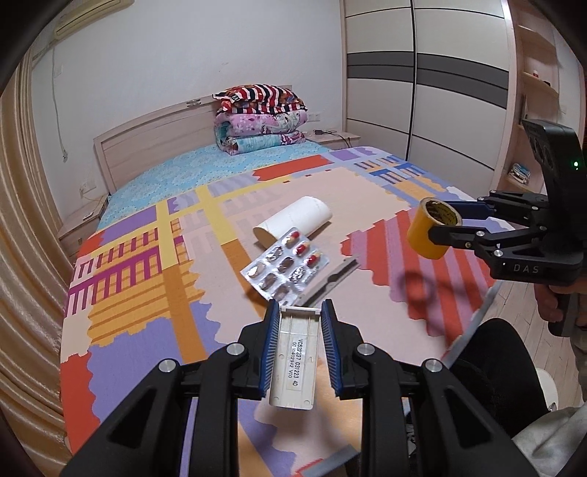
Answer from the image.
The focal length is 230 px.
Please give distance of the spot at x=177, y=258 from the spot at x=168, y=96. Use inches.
69.9 inches
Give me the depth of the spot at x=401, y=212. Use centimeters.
34.3 centimeters
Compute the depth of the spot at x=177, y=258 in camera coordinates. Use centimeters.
27.5 centimeters
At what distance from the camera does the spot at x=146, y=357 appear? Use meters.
0.170 meters
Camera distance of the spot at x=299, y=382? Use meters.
0.103 meters
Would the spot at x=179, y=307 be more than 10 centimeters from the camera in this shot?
yes
